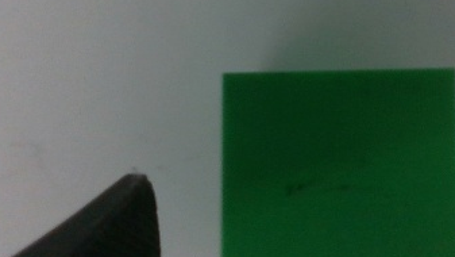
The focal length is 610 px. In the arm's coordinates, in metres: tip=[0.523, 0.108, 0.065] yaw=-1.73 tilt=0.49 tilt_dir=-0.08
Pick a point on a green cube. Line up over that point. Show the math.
Green cube: pixel (342, 185)
Where the gripper would land: (342, 218)
Gap right in the image ≈ 0.000 m
Gap up in the image ≈ 0.007 m
Image right, in the arm's axes = (cos(yaw), sin(yaw)) = (cos(-1.73), sin(-1.73)) = (-0.159, -0.987)
Image up, in the arm's axes = (-sin(yaw), cos(yaw)) = (0.987, -0.159)
Move = gap right · image right + gap up · image up = 0.000 · (-0.159, -0.987) + 0.007 · (0.987, -0.159) = (0.007, -0.001) m
Target = tip + move = (0.523, 0.108) + (0.007, -0.001) = (0.530, 0.107) m
Length of the move = √(0.007² + (-0.001)²) = 0.007 m
Lined up to begin with (within 0.02 m)? 0.007 < 0.02, so yes
